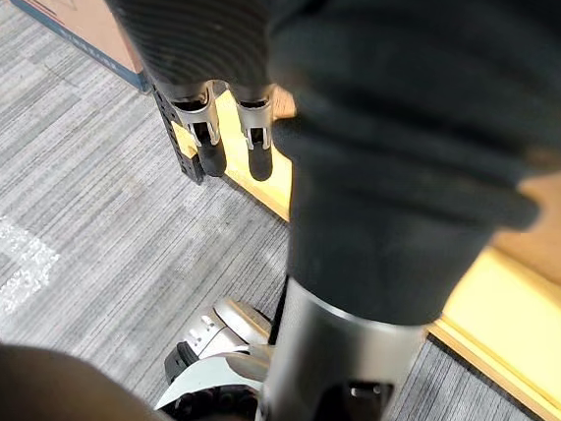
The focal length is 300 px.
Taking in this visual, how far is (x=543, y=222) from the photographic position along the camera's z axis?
36.3 centimetres

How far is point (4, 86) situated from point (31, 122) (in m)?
0.12

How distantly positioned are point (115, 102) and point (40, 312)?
45.2 cm

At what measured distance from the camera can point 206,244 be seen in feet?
1.91

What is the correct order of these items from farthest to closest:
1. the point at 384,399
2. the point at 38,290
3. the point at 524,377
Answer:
1. the point at 38,290
2. the point at 524,377
3. the point at 384,399

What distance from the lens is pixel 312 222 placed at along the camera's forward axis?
0.06 metres

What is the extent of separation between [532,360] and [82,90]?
967 mm

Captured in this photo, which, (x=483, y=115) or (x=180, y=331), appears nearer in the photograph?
(x=483, y=115)

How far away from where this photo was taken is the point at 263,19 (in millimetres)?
63

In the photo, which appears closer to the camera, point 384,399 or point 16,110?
point 384,399

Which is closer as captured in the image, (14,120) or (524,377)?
(524,377)

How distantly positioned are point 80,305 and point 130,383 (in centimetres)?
16.4

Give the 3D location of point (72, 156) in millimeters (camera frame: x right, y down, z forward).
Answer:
(-431, -110, 619)

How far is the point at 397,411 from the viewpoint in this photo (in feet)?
1.75

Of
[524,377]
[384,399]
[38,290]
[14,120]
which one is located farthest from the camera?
[14,120]

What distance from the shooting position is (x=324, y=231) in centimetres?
6.2

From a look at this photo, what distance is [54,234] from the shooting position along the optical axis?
562 millimetres

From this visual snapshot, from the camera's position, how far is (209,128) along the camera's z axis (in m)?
0.13

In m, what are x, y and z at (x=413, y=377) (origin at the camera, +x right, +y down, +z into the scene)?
(0.256, 0.321, 0.558)

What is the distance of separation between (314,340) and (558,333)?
55.0 cm

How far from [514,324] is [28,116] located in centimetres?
97.0

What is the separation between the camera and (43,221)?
56.8cm

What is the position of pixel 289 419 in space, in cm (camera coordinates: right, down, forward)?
(0.3, 6.3, 8.6)
